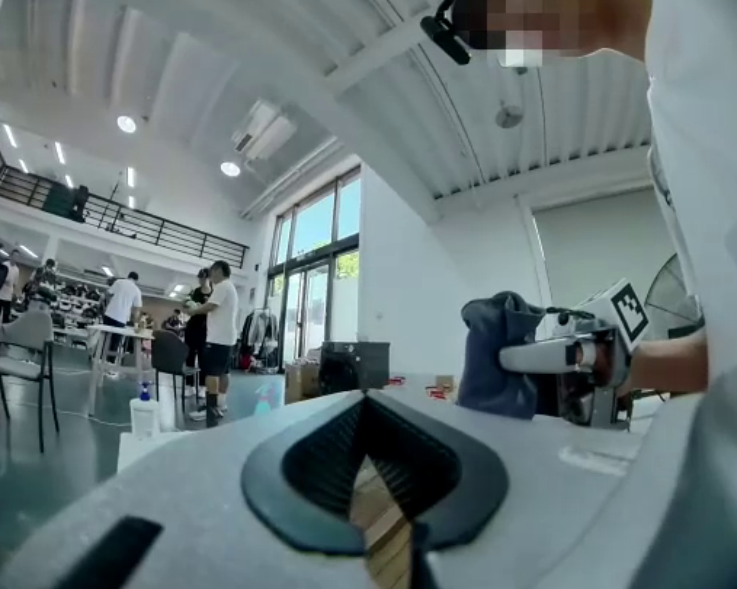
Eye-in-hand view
Comparing the point at 186,198 and the point at 340,98, the more distant object is the point at 186,198.
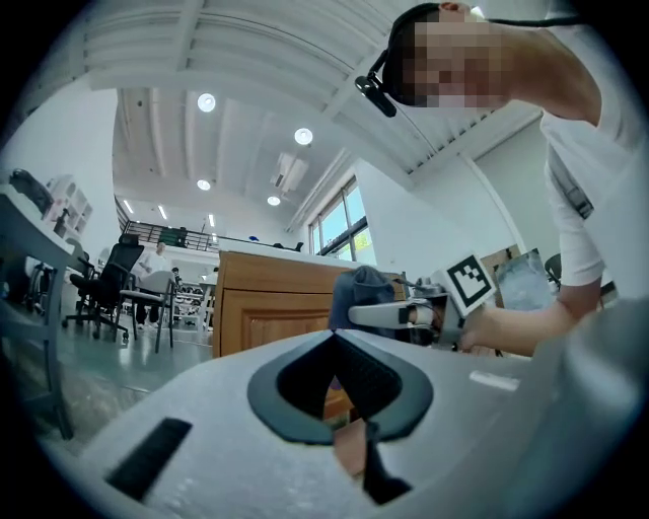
Comparing the point at 407,199 and the point at 234,308, the more distant object is the point at 407,199.
